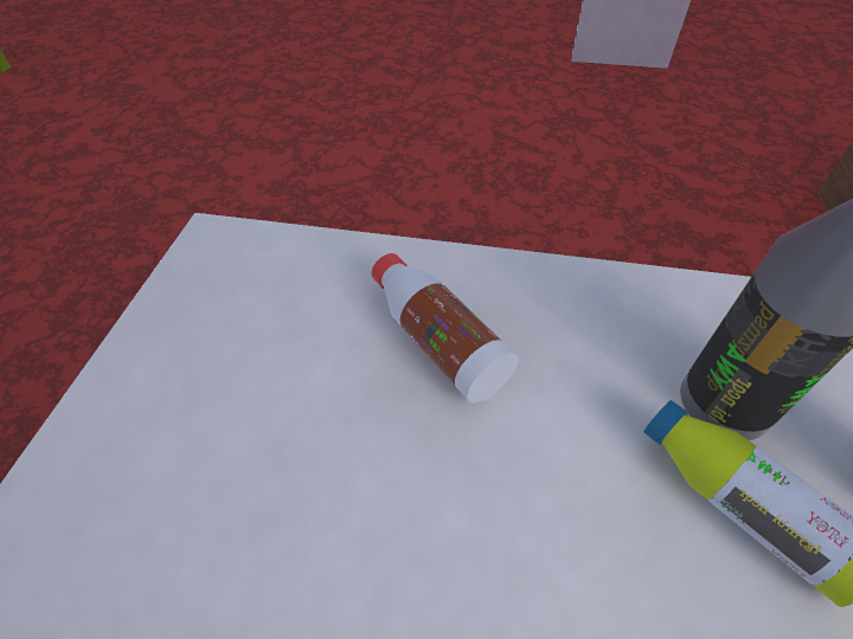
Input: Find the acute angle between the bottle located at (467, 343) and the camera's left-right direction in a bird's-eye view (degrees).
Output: 54
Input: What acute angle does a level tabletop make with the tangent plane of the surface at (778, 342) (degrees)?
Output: 90
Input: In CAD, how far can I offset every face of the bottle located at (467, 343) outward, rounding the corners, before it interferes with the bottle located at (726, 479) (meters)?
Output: 0.099
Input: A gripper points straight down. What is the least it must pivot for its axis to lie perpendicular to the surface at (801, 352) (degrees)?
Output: 90
